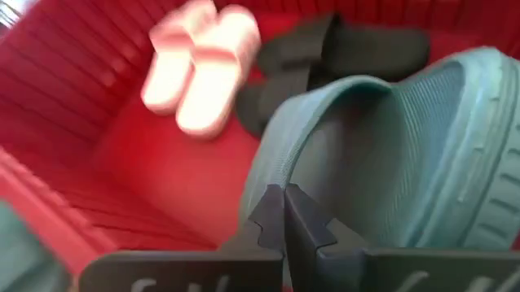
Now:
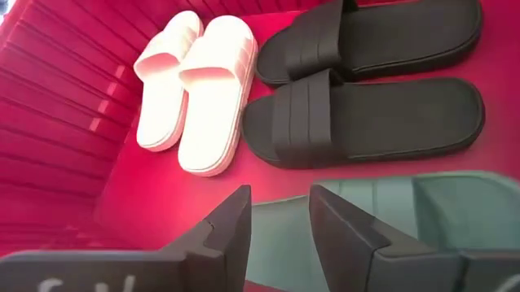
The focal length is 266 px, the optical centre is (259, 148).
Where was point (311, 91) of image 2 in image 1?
[295, 81]
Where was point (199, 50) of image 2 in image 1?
[211, 33]
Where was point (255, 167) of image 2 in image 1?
[240, 137]
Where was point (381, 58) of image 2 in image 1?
[353, 67]
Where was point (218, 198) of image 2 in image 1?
[205, 158]
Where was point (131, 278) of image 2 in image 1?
on the gripper
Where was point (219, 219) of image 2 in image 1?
on the gripper
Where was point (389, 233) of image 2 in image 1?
on the gripper
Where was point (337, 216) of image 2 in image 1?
on the gripper
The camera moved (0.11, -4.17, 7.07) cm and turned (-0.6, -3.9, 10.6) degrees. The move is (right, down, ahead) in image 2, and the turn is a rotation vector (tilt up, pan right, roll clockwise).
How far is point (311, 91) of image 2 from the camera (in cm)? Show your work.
Match in image 1: (295, 81)
Lens distortion: small
With the camera's turn undone = (295, 81) rotated by (0.6, 3.9, -10.6) degrees = (300, 70)
Disparity in y = 70 - 91 = -21 px
Pixels from centre = 70 - 148 = -78 px
Depth = (focal length * move down - pixels from centre * move ahead) / disparity = (266 * (-4.17) - (-78) * 7.07) / (-21) = (-1109.22 - (-551.46)) / (-21) = -557.76 / (-21) = 26.6 cm
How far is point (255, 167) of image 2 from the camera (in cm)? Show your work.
Match in image 1: (240, 137)
Lens distortion: small
With the camera's turn undone = (240, 137) rotated by (0.6, 3.9, -10.6) degrees = (256, 136)
Disparity in y = 136 - 167 = -31 px
Pixels from centre = 136 - 148 = -12 px
Depth = (focal length * move down - pixels from centre * move ahead) / disparity = (266 * (-4.17) - (-12) * 7.07) / (-31) = (-1109.22 - (-84.84)) / (-31) = -1024.38 / (-31) = 33.0 cm
